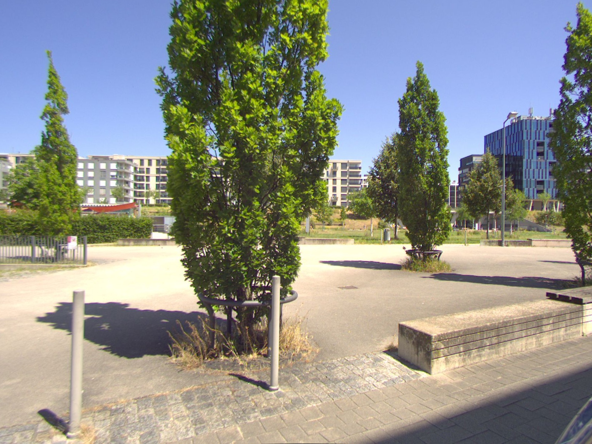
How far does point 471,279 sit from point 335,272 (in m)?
3.98

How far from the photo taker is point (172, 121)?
385 centimetres

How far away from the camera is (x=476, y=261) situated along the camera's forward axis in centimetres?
1381

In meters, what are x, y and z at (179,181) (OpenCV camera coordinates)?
(-1.16, -0.39, 3.69)

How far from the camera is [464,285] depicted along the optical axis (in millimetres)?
9158

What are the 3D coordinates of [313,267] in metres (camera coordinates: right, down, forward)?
(0.63, 1.51, 12.77)

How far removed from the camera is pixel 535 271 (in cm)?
1120

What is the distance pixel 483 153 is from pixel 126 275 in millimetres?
31233

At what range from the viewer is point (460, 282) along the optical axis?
31.4 feet

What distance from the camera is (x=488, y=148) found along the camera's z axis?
32.1 metres

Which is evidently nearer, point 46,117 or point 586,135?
point 586,135

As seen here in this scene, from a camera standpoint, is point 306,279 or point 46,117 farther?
point 46,117

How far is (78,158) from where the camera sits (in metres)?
13.8

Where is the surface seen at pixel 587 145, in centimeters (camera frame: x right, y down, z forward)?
(695, -175, 854)

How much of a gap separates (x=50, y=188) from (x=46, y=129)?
206cm

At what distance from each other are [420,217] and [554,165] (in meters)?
4.00

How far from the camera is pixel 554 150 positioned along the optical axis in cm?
925

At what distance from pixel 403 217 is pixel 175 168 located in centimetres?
1069

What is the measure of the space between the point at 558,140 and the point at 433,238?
4.77 m

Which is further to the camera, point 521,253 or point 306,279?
point 521,253

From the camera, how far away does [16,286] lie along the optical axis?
8.61 meters

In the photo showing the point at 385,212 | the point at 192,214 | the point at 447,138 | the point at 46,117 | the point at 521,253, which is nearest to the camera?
the point at 192,214

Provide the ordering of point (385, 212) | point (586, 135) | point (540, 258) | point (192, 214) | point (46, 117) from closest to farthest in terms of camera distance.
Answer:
point (192, 214)
point (586, 135)
point (46, 117)
point (540, 258)
point (385, 212)
